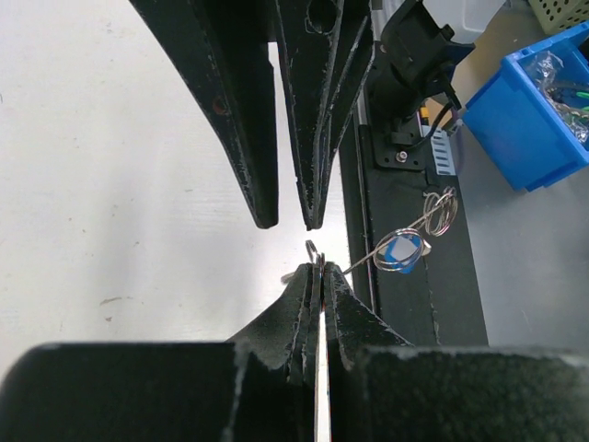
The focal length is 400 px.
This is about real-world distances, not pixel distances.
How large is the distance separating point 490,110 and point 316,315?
48.5 centimetres

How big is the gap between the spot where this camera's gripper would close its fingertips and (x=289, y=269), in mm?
265

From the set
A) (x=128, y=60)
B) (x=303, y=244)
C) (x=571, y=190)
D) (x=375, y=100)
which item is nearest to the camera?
(x=303, y=244)

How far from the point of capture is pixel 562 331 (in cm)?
45.9

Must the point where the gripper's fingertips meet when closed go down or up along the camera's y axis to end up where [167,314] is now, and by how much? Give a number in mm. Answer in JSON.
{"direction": "down", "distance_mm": 66}

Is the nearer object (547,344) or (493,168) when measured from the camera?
(547,344)

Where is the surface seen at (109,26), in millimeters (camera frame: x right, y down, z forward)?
(-208, -220, 468)

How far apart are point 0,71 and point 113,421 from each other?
50.8 cm

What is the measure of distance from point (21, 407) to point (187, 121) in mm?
442

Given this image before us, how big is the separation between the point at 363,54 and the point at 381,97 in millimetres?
354

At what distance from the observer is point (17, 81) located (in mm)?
422

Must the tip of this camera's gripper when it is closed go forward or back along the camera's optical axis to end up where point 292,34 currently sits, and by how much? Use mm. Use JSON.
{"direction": "back", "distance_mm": 36}

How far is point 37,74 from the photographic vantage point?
0.429 m

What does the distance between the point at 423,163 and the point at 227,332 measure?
307mm

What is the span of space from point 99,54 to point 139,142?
4.56 inches

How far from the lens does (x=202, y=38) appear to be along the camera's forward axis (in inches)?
4.62

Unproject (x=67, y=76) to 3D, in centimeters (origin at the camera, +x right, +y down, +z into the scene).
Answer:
(-23.6, -15.0, 43.5)

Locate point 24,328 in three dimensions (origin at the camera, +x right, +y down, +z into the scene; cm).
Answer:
(-22.4, 8.9, 34.7)

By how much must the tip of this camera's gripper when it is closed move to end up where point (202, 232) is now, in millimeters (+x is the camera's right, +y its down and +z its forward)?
(-101, -8, 258)

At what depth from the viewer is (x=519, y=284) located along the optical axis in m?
0.468

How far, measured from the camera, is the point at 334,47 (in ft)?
0.382

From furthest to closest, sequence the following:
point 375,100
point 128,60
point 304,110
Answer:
point 375,100, point 128,60, point 304,110

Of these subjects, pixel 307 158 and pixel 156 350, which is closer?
pixel 156 350

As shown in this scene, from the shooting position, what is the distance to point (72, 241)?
1.242 ft

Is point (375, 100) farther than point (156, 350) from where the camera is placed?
Yes

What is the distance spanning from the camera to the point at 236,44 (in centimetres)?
13.0

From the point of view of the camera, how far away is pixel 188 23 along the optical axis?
11.5 centimetres
